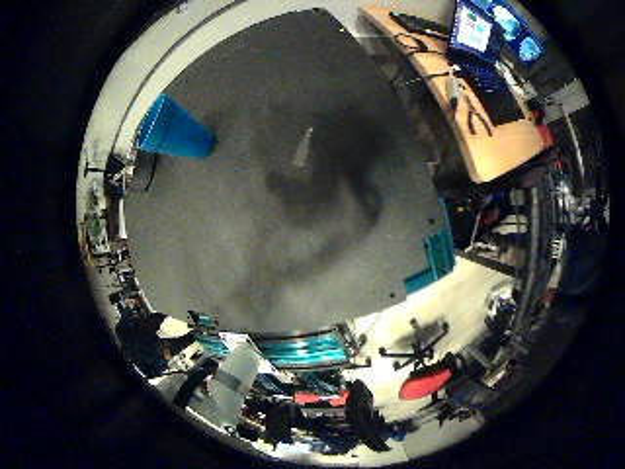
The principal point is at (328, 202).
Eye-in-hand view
Pixel [268, 172] lies at roughly 211 millimetres from the camera.
Along the camera's viewing axis, pixel [301, 321] is 188 millimetres out.
In camera coordinates, pixel [262, 184] has a depth of 209 millimetres.
Pixel [249, 157] is at a depth of 213 millimetres.
